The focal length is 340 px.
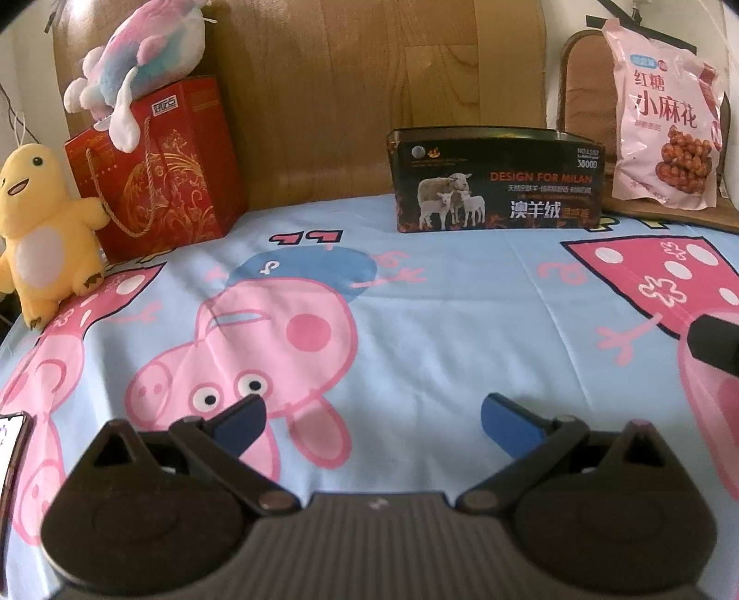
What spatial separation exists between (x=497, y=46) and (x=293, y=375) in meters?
0.417

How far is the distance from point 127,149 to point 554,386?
414 mm

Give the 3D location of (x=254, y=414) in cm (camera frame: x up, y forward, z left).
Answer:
(-3.6, 11.8, 4.6)

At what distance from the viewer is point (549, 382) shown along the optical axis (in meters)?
0.153

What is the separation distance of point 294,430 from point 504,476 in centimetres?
11.2

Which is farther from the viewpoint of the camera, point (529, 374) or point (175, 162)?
point (175, 162)

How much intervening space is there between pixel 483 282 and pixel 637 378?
120 mm

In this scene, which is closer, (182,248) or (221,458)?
(221,458)

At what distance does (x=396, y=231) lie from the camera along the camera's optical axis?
30.4 cm

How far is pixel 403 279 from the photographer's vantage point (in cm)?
23.8

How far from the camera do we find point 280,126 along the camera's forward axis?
0.383m

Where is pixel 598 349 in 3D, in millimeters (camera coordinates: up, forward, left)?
(-18, 163, -123)

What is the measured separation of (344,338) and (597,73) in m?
0.455

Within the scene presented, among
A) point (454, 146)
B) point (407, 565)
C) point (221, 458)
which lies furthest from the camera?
point (454, 146)

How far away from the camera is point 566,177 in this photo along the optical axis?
0.821ft

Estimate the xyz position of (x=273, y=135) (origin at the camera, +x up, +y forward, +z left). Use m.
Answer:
(0.238, 0.390, 0.137)

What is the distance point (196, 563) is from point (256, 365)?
0.510ft

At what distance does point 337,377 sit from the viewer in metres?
0.176

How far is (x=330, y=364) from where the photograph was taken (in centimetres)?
18.3

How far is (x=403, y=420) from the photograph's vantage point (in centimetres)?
15.1

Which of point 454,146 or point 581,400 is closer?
point 581,400

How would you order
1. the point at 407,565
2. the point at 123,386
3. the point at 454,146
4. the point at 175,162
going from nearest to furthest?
1. the point at 407,565
2. the point at 123,386
3. the point at 454,146
4. the point at 175,162

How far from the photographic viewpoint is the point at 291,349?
0.196m
